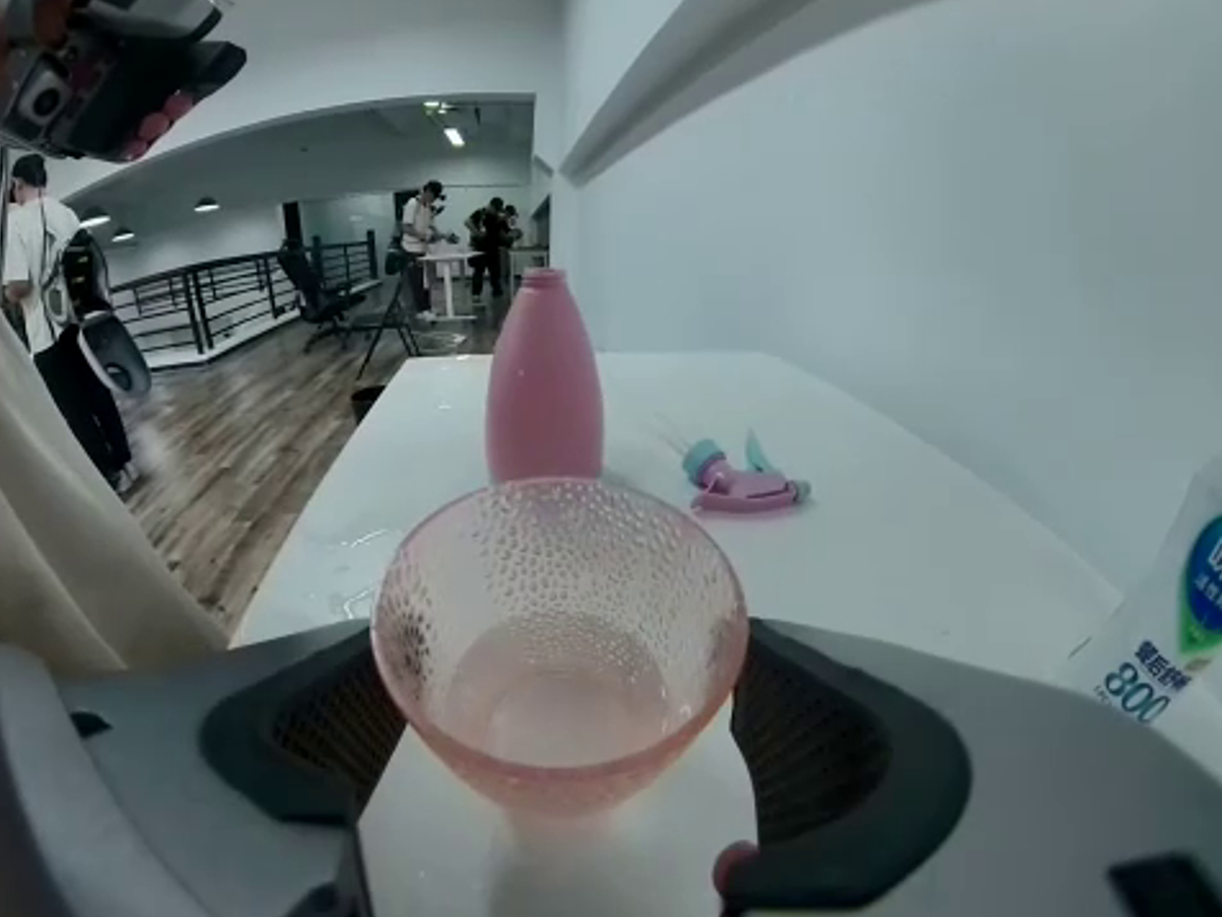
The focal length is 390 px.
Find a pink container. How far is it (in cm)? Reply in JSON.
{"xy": [542, 381], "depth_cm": 22.6}
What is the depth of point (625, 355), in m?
0.58
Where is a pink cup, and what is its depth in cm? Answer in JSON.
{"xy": [558, 643], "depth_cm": 10.4}
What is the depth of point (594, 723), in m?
0.10
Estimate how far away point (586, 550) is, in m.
0.10
